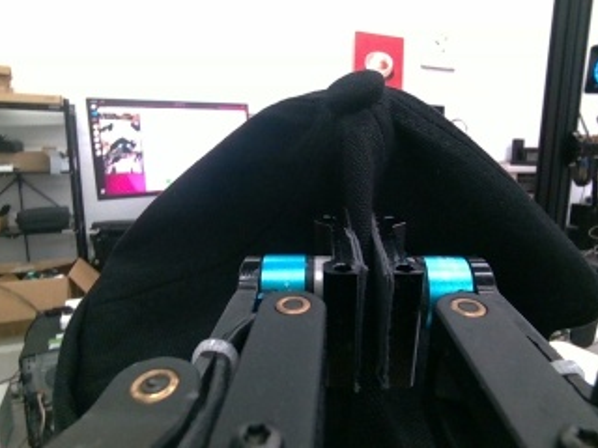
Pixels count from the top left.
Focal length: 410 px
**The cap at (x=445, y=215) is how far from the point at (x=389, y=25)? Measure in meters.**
3.52m

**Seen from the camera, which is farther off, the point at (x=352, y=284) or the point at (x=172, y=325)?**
the point at (x=172, y=325)

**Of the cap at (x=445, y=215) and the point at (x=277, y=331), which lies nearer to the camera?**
the point at (x=277, y=331)

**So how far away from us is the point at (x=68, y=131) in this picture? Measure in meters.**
2.60m

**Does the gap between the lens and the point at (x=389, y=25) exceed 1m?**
yes

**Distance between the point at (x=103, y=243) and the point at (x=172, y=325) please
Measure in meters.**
2.75m

